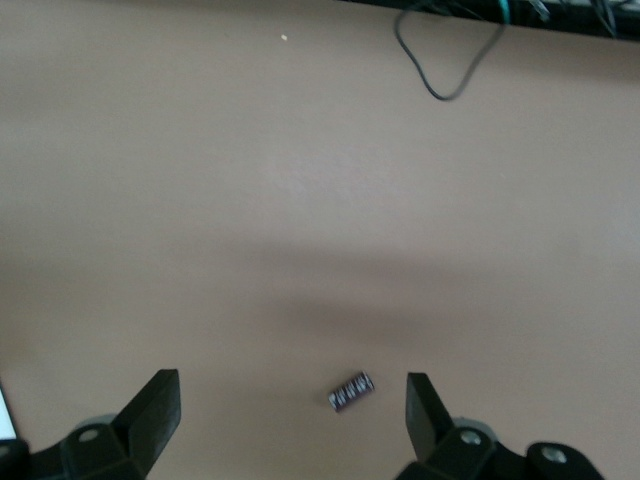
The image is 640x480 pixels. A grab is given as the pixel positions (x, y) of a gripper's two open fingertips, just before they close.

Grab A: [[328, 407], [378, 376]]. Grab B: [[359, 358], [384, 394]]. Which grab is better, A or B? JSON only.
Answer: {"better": "A", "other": "slips"}

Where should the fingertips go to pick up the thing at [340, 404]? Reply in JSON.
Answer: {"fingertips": [[343, 376], [360, 402]]}

